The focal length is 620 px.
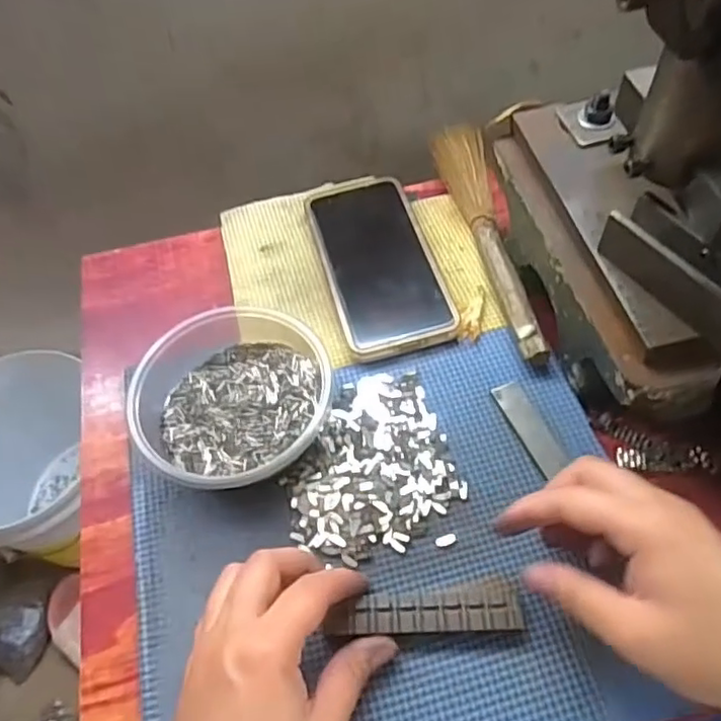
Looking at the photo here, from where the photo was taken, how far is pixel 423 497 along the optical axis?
0.352 metres

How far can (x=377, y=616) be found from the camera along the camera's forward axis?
0.313 metres

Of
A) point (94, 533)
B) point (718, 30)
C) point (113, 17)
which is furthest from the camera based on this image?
point (113, 17)

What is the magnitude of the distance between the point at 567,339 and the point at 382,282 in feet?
0.423

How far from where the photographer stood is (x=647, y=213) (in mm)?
329

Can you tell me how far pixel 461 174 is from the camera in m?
0.484

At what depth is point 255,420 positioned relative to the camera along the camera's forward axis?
360 millimetres

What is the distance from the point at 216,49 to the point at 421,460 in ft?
1.393

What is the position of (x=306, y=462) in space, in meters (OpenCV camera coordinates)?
(-0.032, 0.060, 0.367)

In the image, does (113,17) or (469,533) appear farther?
(113,17)

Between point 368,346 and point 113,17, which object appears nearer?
point 368,346

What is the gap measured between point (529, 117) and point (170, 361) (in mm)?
285

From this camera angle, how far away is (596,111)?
39.4cm

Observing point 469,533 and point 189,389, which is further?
point 189,389

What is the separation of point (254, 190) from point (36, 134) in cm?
21.7

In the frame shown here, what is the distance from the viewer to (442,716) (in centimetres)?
30.0

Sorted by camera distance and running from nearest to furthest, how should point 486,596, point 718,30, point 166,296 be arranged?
1. point 718,30
2. point 486,596
3. point 166,296

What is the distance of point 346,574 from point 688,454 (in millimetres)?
207

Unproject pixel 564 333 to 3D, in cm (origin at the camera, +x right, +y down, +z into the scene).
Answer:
(12.4, -1.6, 37.9)

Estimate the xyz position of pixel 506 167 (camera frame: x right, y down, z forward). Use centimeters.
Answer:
(9.7, -12.8, 41.3)

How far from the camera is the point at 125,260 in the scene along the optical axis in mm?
491

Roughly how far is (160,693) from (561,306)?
30.2cm

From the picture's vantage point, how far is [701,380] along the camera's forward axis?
31.5 cm
